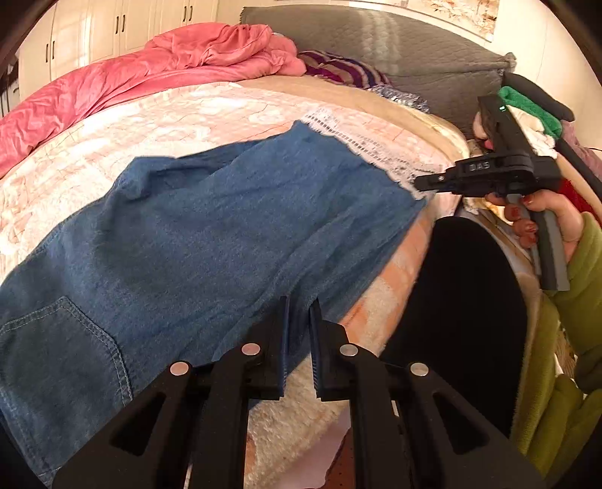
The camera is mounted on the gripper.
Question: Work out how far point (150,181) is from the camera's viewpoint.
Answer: 17.0 centimetres

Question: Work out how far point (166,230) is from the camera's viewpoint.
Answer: 15.1 centimetres

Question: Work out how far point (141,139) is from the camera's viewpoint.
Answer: 27.4 centimetres

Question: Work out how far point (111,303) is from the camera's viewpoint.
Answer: 10.8 centimetres

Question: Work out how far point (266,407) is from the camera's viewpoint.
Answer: 10.8 centimetres

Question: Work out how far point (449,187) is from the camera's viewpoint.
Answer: 21.8 centimetres

